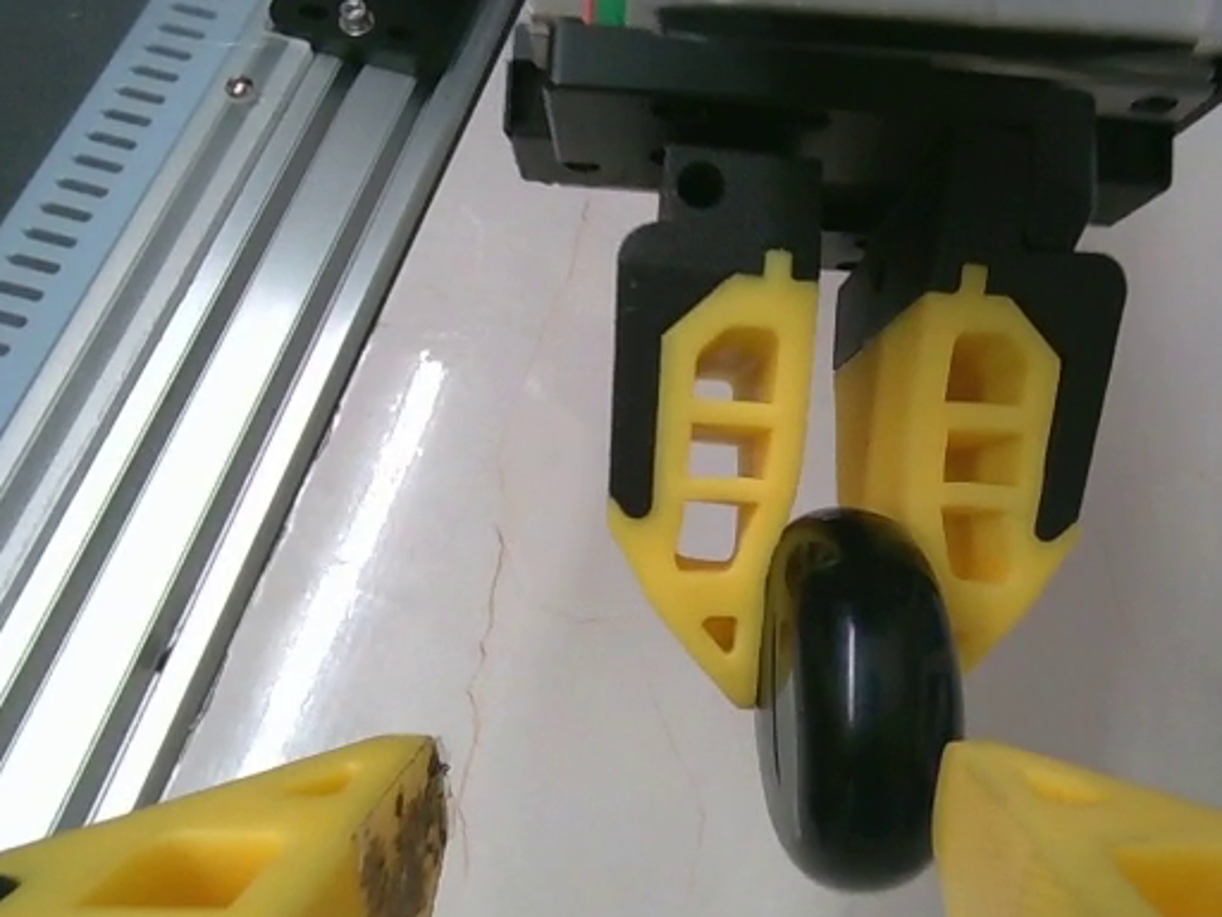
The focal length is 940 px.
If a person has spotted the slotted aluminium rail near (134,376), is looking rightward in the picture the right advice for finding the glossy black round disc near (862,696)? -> yes
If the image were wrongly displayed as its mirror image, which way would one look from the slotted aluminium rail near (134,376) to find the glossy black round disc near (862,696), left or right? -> left
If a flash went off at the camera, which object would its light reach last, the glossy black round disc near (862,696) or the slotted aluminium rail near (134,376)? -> the slotted aluminium rail
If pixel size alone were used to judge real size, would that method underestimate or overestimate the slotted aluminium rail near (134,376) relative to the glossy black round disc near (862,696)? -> underestimate
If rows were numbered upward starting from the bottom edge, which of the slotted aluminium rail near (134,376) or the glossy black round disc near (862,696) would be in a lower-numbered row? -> the glossy black round disc
